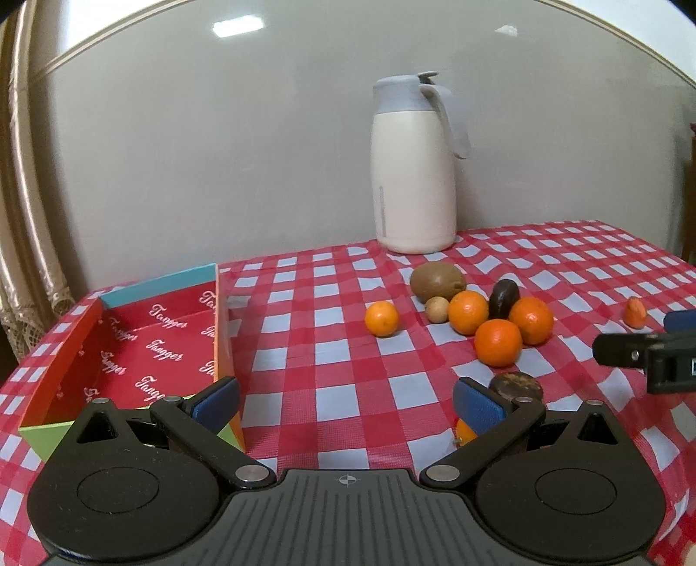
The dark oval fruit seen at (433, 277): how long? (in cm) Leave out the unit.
5.6

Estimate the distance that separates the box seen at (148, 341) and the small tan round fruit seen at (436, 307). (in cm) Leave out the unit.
30.6

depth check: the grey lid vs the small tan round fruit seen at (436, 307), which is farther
grey lid

